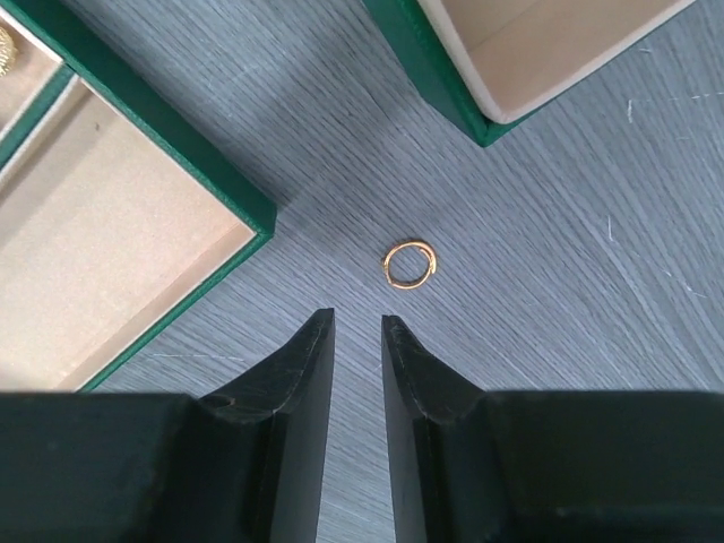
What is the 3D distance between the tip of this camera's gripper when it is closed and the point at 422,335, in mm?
59

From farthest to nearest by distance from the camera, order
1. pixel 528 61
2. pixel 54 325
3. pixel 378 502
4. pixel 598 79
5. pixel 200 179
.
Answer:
pixel 378 502 → pixel 54 325 → pixel 598 79 → pixel 200 179 → pixel 528 61

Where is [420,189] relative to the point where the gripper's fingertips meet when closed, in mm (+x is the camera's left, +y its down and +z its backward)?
(-23, -48, -12)

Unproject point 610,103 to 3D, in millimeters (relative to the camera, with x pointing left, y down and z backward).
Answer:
(-86, -58, -153)

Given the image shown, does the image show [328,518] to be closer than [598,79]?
No

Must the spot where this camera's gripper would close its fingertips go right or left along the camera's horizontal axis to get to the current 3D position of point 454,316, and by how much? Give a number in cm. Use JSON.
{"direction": "right", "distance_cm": 4.3}

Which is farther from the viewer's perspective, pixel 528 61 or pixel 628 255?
pixel 628 255

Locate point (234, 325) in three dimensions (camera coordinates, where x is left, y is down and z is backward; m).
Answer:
(0.054, 0.023, -0.184)

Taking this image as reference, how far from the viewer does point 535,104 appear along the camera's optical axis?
0.286 ft

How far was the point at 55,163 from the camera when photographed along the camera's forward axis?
138 millimetres

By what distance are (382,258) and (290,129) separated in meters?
0.06

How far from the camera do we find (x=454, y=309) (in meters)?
0.19

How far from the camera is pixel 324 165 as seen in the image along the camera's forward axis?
15.3 centimetres

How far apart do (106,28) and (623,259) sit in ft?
0.68

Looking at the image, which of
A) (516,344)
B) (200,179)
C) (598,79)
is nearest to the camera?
(200,179)

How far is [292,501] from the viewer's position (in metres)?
0.07

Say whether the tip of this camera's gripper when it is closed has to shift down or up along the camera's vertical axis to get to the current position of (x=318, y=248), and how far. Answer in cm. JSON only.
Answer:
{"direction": "up", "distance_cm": 2.7}

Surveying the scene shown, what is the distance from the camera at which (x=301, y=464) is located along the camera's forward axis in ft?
0.25

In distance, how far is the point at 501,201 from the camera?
0.552ft

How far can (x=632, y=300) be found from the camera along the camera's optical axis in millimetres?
202

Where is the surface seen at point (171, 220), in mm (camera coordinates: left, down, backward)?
(67, -18, -154)

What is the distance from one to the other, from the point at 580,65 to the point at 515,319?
13.3 cm

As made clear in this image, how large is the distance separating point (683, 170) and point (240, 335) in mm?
189

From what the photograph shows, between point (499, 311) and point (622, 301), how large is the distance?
0.06 m

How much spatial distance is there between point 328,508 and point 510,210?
204 mm

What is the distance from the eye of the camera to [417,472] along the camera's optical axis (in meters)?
0.06

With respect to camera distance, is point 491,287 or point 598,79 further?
point 491,287
